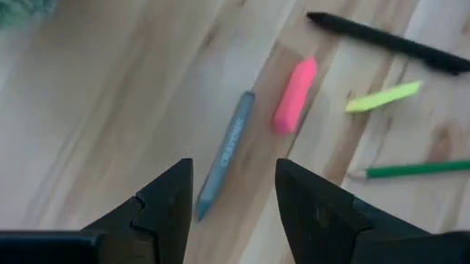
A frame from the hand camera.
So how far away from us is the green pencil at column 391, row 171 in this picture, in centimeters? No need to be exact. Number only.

21

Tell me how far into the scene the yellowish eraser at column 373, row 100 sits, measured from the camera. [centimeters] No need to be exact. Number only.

20

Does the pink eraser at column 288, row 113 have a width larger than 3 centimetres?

no

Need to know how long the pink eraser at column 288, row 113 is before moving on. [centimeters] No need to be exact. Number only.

5

